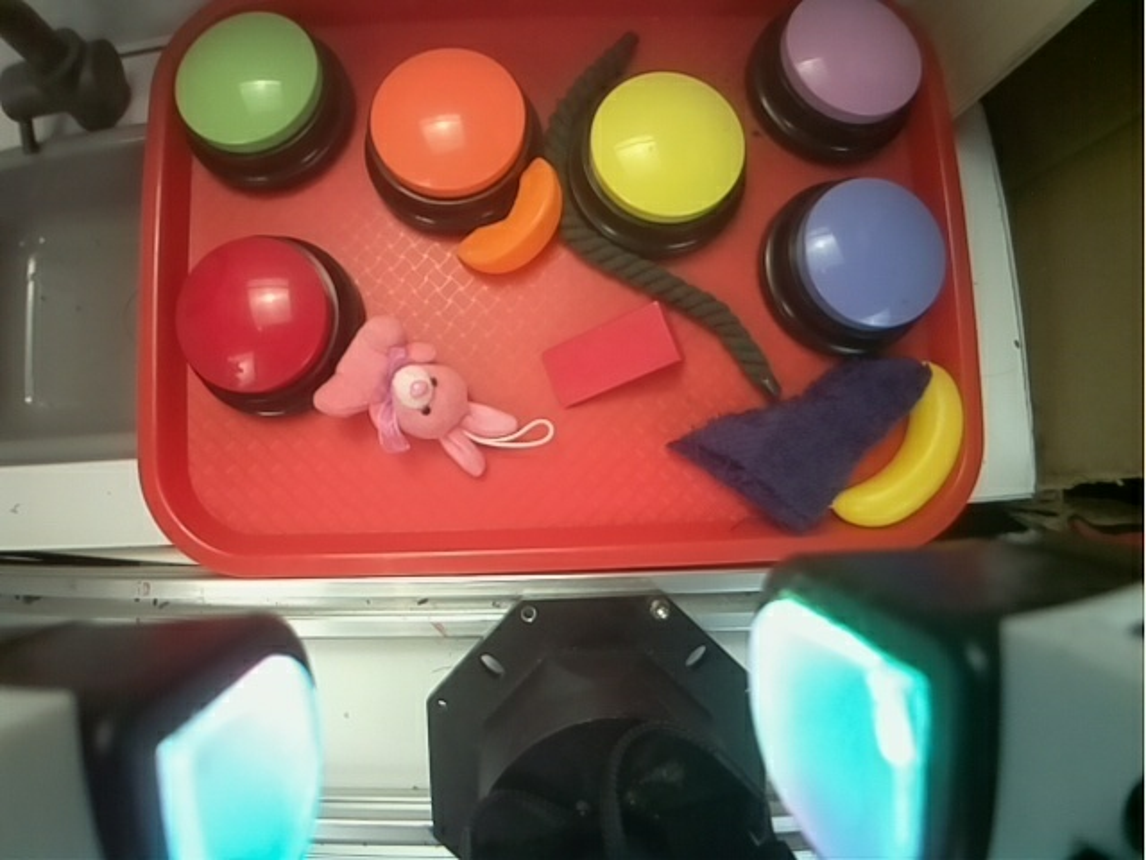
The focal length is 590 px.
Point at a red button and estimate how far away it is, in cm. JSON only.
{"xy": [253, 314], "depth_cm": 25.2}
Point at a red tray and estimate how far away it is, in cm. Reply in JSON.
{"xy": [260, 497], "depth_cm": 28.6}
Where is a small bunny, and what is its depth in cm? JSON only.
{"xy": [387, 377], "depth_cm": 26.0}
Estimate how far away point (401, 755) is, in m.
0.281
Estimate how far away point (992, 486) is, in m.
0.296
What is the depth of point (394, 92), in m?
0.258
